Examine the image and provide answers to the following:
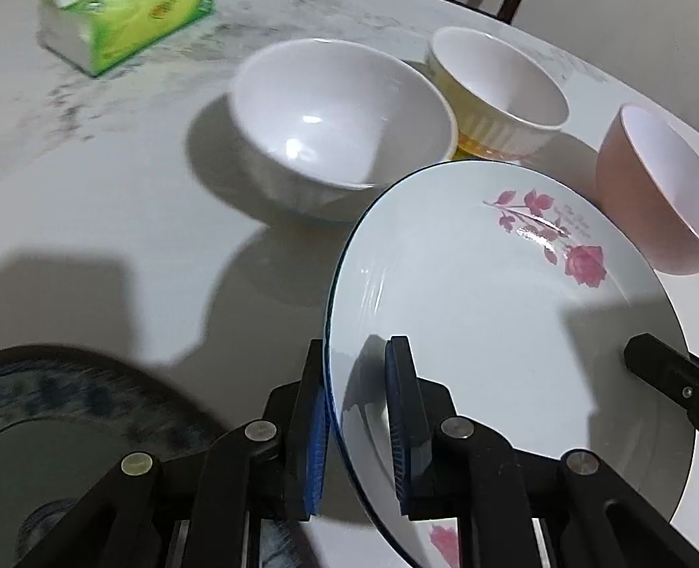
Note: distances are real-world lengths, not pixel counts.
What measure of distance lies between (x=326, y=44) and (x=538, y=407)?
0.710 ft

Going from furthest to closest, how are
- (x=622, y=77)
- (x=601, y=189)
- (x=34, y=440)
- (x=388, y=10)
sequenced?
(x=622, y=77)
(x=388, y=10)
(x=601, y=189)
(x=34, y=440)

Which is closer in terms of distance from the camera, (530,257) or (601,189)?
(530,257)

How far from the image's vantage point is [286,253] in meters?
0.212

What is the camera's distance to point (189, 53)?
0.267m

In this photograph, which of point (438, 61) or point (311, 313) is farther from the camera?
point (438, 61)

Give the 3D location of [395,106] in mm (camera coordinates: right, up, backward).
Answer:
(27, 106, -228)

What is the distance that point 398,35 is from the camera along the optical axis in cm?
35.0

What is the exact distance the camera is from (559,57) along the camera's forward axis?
1.474ft

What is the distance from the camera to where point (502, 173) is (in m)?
0.162

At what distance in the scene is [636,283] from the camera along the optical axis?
0.537ft

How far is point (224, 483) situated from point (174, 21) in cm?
33.4

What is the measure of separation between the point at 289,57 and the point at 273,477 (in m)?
0.207

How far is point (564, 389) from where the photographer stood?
0.153m

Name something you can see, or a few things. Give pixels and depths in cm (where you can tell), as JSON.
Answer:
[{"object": "blue-and-white plate", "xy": [31, 460]}, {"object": "green tissue box", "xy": [131, 0], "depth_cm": 21.0}, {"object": "yellow-striped bowl", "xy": [498, 93], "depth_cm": 30.1}, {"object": "white bowl", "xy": [338, 127], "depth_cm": 24.5}]

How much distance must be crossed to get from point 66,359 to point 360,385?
0.377 feet

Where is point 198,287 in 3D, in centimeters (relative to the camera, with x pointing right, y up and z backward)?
(-7.4, -0.2, -19.1)

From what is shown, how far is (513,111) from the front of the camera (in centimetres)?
30.1
